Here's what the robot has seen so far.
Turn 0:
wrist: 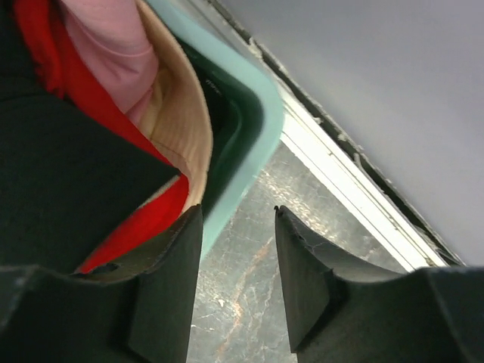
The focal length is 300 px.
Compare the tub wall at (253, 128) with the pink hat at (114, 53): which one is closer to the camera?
the pink hat

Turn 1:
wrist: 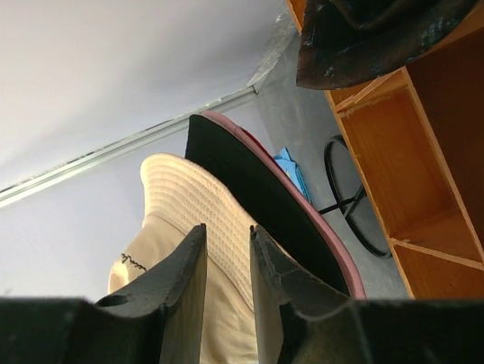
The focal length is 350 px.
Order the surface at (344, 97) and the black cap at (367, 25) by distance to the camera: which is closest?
the black cap at (367, 25)

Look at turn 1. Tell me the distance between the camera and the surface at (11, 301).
0.033 metres

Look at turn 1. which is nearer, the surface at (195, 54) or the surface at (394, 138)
the surface at (394, 138)

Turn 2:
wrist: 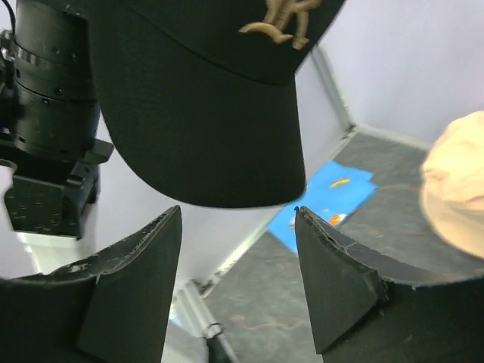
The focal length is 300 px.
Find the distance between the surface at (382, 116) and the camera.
0.843 metres

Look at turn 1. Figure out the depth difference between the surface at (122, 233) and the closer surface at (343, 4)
0.768 metres

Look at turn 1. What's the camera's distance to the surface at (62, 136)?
0.489 metres

